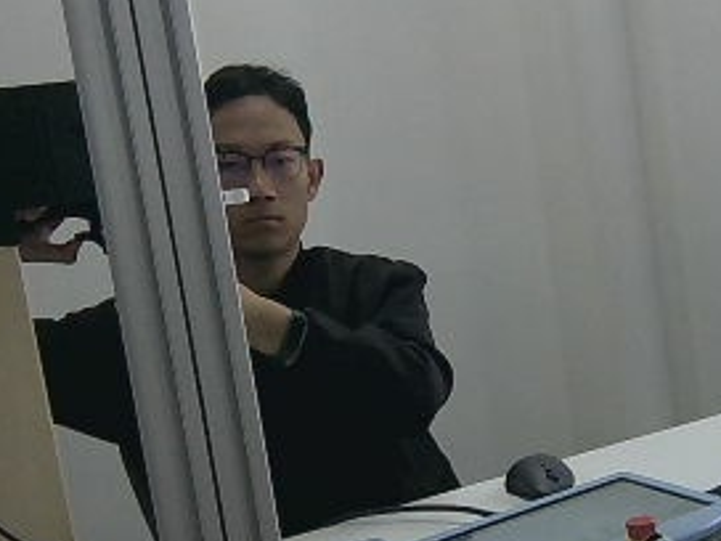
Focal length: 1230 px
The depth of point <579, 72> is 2706mm.
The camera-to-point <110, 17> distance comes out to 657mm.
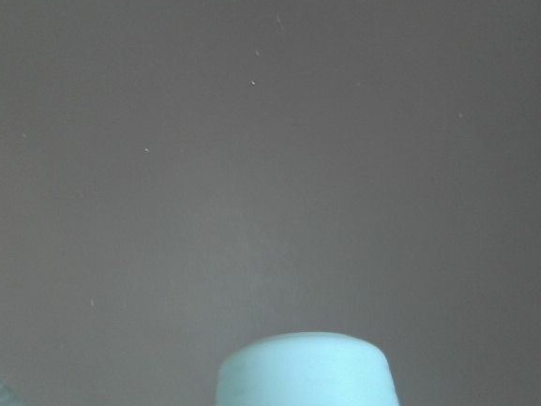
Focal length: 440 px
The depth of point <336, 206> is 318mm.
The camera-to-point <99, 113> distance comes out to 339mm.
